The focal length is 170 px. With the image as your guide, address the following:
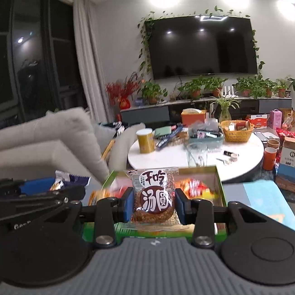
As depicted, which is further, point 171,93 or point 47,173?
point 171,93

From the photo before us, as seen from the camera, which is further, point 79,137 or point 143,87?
point 143,87

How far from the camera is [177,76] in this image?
2.239 meters

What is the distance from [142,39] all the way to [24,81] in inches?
66.24

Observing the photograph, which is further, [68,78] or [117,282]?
[68,78]

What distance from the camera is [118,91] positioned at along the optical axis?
2311mm

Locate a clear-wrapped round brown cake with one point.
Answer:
(153, 200)

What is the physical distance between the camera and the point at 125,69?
7.504 ft

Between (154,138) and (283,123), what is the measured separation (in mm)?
2050

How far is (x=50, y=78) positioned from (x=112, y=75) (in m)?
1.015

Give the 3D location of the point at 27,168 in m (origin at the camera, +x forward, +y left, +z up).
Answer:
(0.453, 0.396, -0.066)

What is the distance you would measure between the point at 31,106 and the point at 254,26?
3128 mm

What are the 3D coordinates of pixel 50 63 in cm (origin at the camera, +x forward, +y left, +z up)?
(149.3, 109.6, 94.4)

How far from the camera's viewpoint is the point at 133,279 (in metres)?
0.037

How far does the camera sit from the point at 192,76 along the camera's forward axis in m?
2.220

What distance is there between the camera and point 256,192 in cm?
34.8

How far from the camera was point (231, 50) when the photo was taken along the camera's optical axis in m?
1.933

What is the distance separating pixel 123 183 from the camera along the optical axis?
460 mm
